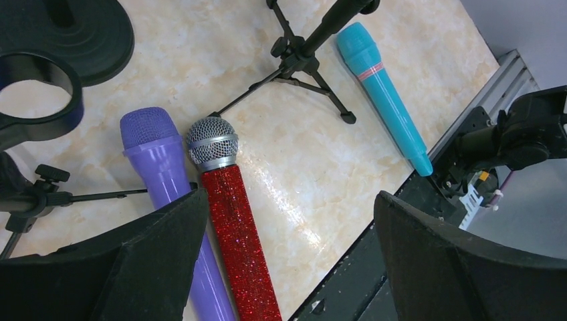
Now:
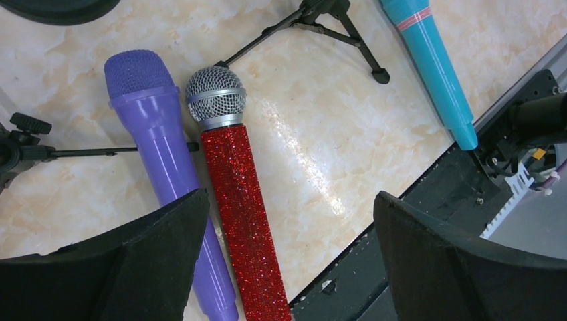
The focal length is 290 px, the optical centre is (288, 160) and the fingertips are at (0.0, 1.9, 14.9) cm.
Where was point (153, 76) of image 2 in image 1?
[163, 128]
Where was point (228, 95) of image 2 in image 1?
[224, 141]
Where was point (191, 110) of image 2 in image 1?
[192, 154]
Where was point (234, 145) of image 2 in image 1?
[230, 183]
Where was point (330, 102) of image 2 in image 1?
[308, 142]
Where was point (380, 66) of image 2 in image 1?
[347, 110]
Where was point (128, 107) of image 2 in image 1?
[141, 155]
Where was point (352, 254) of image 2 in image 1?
[336, 275]
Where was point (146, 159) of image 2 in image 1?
[155, 199]
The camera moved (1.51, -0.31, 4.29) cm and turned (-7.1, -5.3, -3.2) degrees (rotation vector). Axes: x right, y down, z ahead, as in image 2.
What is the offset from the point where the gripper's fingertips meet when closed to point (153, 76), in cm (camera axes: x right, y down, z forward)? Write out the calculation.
Same point in image 1: (163, 128)
Lens distortion: small
Without the rotation = (163, 128) rotated by (7.1, 5.3, 3.2) degrees = (194, 87)
Parallax in x = 194 - 153 = 41 px
Pixels from centre = 194 - 288 = -94 px
Depth = (focal length × move right - pixels from centre × move ahead) / parallax = (290 × 1.51 - (-94) × 4.29) / 41 = (437.9 - (-403.26)) / 41 = 841.16 / 41 = 20.5 cm
Right of the camera = (x - centre x) × depth / focal length = (153 - 288) × 20.5 / 290 = -9.5 cm
Down from the camera = (y - centre y) × depth / focal length = (76 - 160) × 20.5 / 290 = -5.9 cm
From the fingertips = (right, down, depth) - fingertips = (-9.5, -5.9, 20.5) - (0.0, 1.9, 14.9) = (-9.5, -7.8, 5.6) cm
Is that point where the fingertips would close? no
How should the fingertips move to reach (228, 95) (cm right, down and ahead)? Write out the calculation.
Same point in image 1: (224, 141)
Lens distortion: small
Without the rotation = (224, 141) rotated by (7.1, 5.3, 3.2) degrees = (253, 102)
Parallax in x = 253 - 228 = 25 px
Pixels from centre = 253 - 288 = -35 px
Depth = (focal length × move right - pixels from centre × move ahead) / parallax = (290 × 1.51 - (-35) × 4.29) / 25 = (437.9 - (-150.15)) / 25 = 588.05 / 25 = 23.5 cm
Right of the camera = (x - centre x) × depth / focal length = (228 - 288) × 23.5 / 290 = -4.9 cm
Down from the camera = (y - centre y) × depth / focal length = (95 - 160) × 23.5 / 290 = -5.3 cm
From the fingertips = (right, down, depth) - fingertips = (-4.9, -5.3, 23.5) - (0.0, 1.9, 14.9) = (-4.9, -7.2, 8.6) cm
Is that point where the fingertips would close? no
